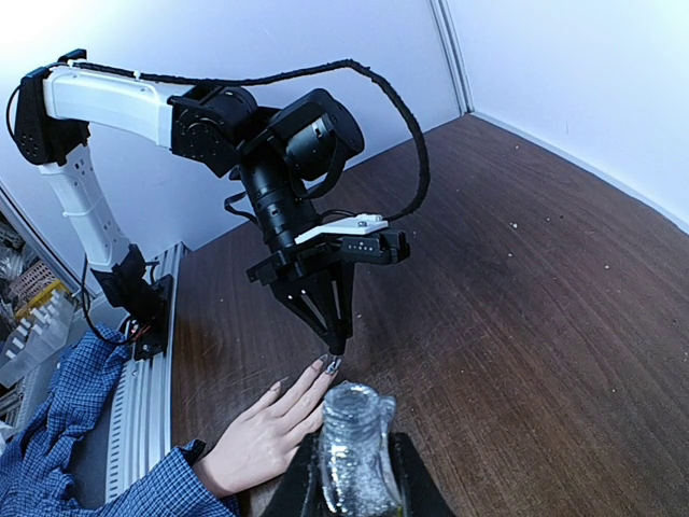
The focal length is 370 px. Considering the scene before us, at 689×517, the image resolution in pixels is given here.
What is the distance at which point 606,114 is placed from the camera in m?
0.417

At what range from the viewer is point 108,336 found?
53.7cm

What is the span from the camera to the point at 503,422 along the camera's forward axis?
11.23 inches

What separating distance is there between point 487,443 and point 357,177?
529 mm

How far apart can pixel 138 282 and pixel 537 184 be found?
0.652 m

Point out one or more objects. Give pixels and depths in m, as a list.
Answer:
- bottle (347, 432): 0.080 m

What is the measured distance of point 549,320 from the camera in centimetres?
34.0

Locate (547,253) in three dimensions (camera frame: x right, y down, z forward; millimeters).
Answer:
(240, -3, 400)

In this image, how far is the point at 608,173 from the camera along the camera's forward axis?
0.464m

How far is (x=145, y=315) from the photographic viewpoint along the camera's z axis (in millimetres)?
556

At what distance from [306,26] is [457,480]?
74.3cm

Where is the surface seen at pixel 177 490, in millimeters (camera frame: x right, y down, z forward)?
(-168, 228, 277)

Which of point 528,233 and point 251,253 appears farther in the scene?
point 251,253

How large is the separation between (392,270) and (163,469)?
1.192 ft

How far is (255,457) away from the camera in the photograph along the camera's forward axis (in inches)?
12.29

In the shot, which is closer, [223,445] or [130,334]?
[223,445]

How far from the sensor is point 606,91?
1.292 ft

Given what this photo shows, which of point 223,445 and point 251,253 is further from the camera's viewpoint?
point 251,253
